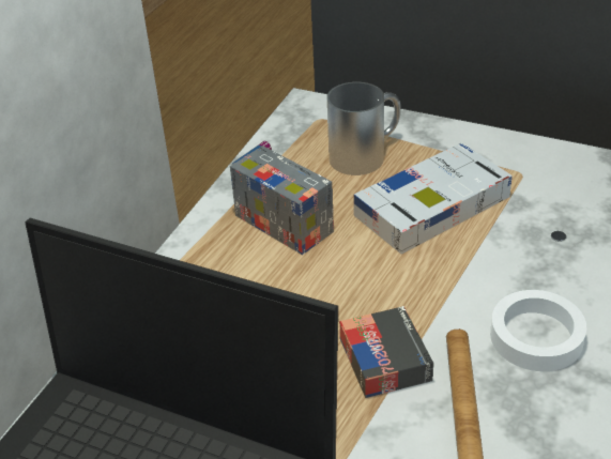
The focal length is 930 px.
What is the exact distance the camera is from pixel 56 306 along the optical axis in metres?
0.96

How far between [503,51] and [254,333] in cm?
74.7

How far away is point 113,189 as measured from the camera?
1.57 meters

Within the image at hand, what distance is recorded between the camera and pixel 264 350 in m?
0.86

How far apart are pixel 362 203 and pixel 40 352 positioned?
61.5cm

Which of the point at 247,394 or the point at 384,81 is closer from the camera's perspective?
the point at 247,394

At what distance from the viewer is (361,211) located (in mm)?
1201

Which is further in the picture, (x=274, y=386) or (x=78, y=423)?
(x=78, y=423)

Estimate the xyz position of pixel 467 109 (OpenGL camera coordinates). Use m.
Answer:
(0.260, 0.193, -1.494)

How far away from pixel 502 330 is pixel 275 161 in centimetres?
36.1

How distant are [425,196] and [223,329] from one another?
41.8cm

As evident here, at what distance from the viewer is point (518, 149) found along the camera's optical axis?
132.2cm

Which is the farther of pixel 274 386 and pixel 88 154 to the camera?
pixel 88 154

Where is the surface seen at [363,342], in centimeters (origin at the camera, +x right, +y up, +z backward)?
(6.3, -12.3, -100.8)

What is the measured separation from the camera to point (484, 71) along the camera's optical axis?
4.718 ft

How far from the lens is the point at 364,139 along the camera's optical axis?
4.114ft

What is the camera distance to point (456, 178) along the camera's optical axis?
121.5 centimetres

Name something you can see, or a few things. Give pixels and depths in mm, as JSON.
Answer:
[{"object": "box", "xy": [431, 197], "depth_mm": 1186}, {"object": "mug", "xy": [359, 128], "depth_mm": 1241}]
